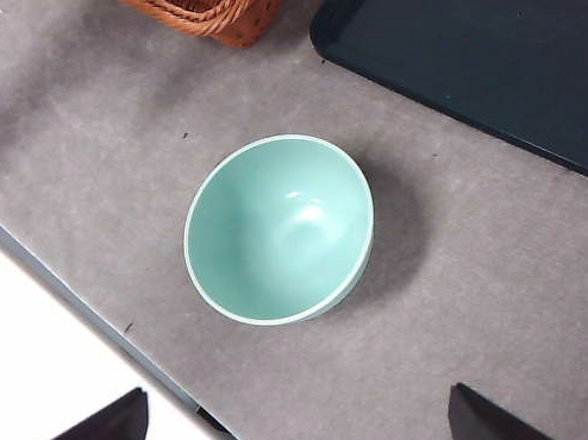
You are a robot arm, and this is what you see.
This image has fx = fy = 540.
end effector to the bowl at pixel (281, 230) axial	0.252 meters
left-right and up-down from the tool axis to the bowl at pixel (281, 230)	0.012 meters to the left; 0.033 meters down
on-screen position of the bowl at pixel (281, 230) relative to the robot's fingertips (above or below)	above
